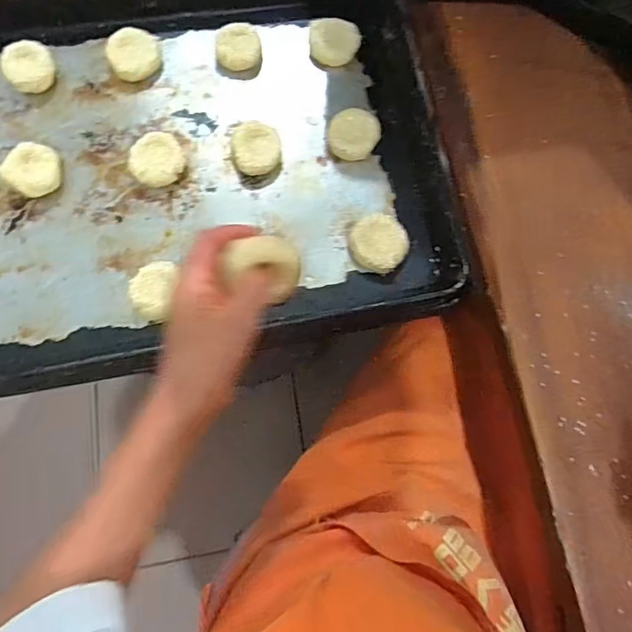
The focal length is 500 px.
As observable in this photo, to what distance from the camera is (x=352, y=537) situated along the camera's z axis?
47.4cm

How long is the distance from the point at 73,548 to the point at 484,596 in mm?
372

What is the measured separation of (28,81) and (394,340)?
490mm

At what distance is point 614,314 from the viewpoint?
1.379 feet

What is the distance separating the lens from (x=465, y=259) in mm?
463

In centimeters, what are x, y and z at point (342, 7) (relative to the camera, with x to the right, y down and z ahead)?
(3.1, -35.9, 53.6)

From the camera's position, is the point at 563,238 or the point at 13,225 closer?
the point at 563,238

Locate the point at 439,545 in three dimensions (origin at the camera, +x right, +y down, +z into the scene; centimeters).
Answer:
(11.9, 21.4, 50.0)

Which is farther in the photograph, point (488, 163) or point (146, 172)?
point (146, 172)

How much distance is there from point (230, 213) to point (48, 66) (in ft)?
0.851

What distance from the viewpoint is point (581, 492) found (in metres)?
0.396

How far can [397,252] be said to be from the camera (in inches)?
19.38

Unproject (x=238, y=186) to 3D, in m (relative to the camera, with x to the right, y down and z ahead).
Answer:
(-0.081, -0.138, 0.514)

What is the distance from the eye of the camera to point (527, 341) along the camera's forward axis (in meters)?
0.410

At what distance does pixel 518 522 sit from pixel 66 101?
635 mm

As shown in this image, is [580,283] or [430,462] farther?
[430,462]

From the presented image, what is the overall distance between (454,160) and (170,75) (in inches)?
13.05

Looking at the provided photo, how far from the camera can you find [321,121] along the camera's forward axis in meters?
0.550

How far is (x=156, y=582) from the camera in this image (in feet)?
2.790

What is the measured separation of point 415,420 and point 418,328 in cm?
10.0

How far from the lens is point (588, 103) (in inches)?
18.25

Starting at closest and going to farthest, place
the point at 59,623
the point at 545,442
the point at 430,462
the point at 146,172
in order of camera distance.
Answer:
the point at 59,623 < the point at 545,442 < the point at 146,172 < the point at 430,462

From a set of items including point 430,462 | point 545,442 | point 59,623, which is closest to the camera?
point 59,623
